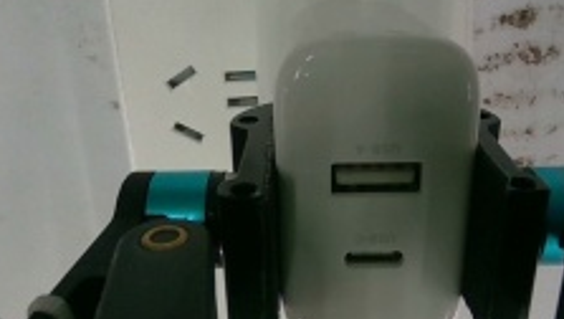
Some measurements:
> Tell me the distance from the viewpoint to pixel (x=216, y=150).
That's 13.9 centimeters.
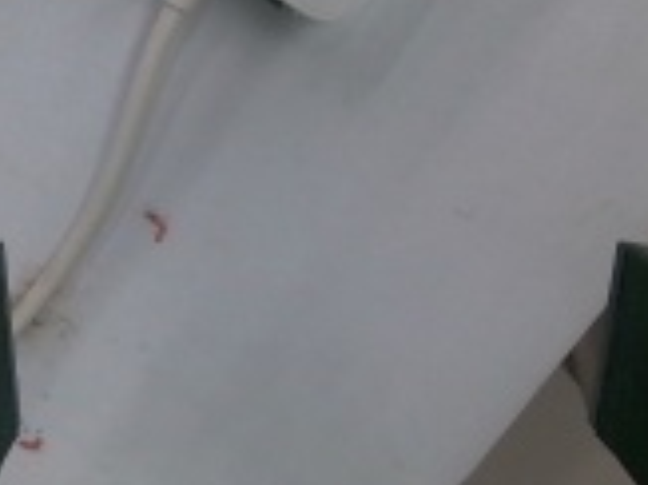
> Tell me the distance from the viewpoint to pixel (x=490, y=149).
That's 28.8 centimeters.
